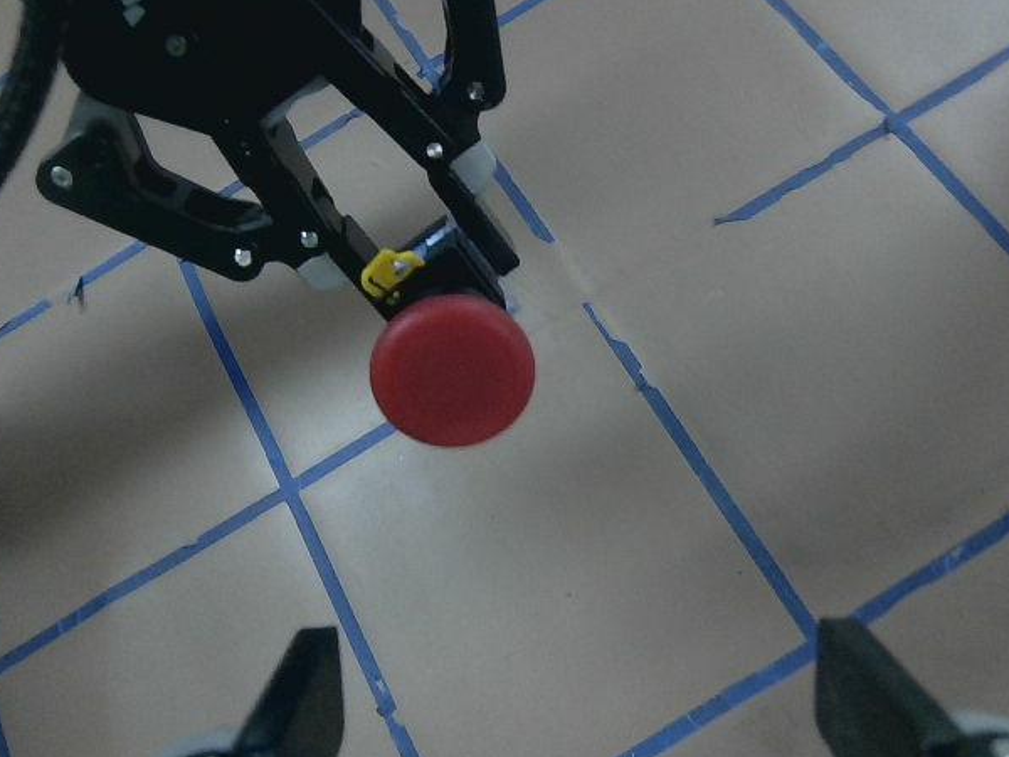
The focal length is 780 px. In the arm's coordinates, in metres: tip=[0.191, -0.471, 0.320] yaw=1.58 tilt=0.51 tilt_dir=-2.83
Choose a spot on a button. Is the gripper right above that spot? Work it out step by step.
Button: at (451, 370)
Where the gripper would land: (634, 655)
Error right in the image ≈ -0.039 m
Error up in the image ≈ 0.080 m
Image right, in the arm's axes = (cos(yaw), sin(yaw)) = (cos(1.58), sin(1.58)) = (-0.009, 1.000)
Image up, in the arm's axes = (-sin(yaw), cos(yaw)) = (-1.000, -0.009)
Move = error right × image right + error up × image up = -0.039 × (-0.009, 1.000) + 0.080 × (-1.000, -0.009) = (-0.080, -0.040) m
Target = tip + move = (0.191, -0.471) + (-0.080, -0.040) = (0.111, -0.511) m
Distance to move = √((-0.080)² + (-0.040)²) = 0.089 m
Lined up (within 0.02 m)? 0.089 ≥ 0.02, so no
